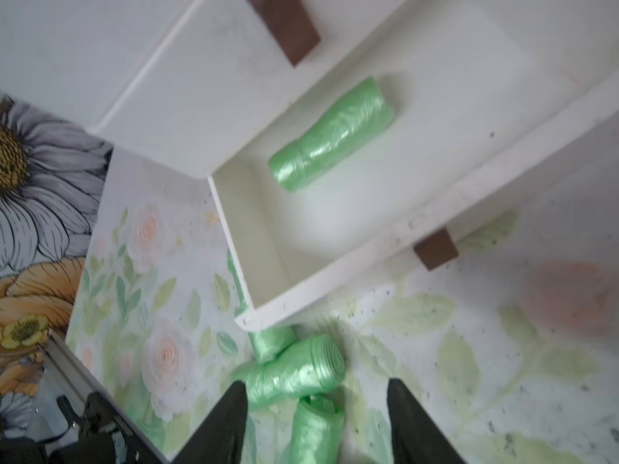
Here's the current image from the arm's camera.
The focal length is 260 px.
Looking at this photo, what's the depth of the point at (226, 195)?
~21.7 cm.
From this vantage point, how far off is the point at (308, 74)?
~17.0 cm.
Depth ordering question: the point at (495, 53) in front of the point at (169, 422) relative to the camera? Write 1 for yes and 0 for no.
1
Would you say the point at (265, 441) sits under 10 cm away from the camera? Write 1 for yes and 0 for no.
0
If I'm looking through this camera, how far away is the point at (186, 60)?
~14.2 cm.
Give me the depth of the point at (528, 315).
~15.9 cm.
